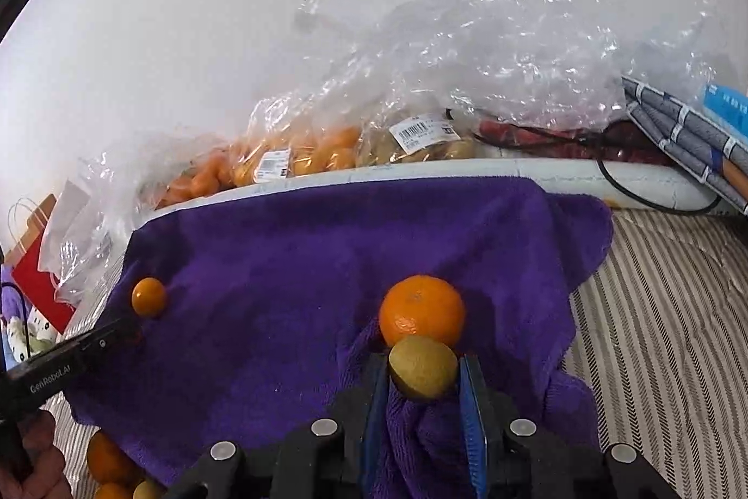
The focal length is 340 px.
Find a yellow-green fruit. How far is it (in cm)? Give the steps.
Pixel: (424, 366)
Edges: (390, 367), (457, 367)
Span in pixels = 457 - 390 = 67 px
Real span ≈ 2.3 cm
Depth = focal length * real span / span in pixels = 340 * 2.3 / 67 = 11.7 cm
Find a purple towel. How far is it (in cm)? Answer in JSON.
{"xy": [279, 283], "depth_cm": 21.1}
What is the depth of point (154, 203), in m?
0.280
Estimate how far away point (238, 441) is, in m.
0.137
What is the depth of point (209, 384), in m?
0.163
